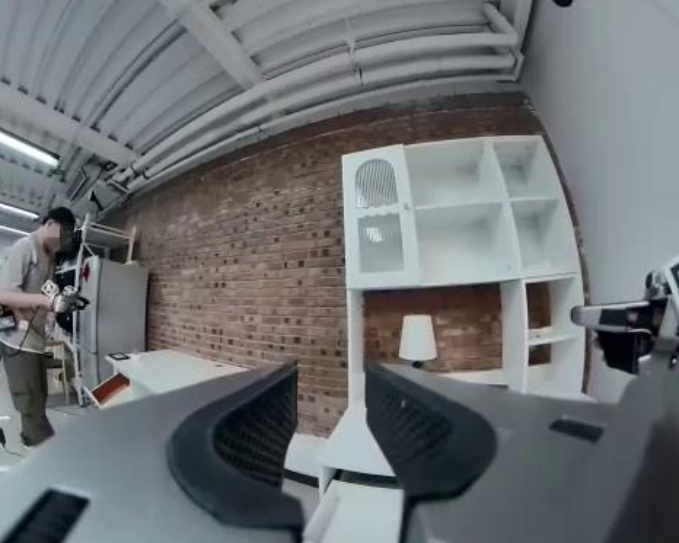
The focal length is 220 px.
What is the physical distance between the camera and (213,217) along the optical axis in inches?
65.77

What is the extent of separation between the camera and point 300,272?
1.358m

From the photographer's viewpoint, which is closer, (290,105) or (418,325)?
(418,325)

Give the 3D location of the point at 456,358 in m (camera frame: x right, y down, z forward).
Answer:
(0.607, 0.458, 1.041)

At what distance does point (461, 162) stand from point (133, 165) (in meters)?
2.964

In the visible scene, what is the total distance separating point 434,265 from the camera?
3.499ft

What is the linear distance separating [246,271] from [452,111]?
1822 mm

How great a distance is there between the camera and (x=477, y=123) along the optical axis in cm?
112.7

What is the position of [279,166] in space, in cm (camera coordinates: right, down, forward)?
(-45.8, -80.0, 152.3)

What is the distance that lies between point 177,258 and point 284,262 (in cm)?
123.1

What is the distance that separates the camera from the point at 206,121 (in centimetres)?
128.3

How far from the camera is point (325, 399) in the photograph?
3.992 feet

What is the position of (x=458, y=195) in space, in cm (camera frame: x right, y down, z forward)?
(63.8, -39.5, 105.7)

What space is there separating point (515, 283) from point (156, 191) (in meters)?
3.406

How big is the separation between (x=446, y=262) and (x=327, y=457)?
3.155ft

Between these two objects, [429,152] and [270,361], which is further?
[270,361]

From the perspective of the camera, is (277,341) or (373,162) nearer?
(373,162)

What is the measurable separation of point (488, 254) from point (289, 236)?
46.24 inches

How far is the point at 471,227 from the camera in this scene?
1.028 meters

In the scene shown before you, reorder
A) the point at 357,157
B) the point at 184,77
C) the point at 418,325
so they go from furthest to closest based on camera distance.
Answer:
the point at 184,77 → the point at 357,157 → the point at 418,325

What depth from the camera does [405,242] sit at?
0.868 meters

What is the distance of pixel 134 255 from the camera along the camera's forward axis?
2.073m

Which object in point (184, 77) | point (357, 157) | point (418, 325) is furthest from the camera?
point (184, 77)
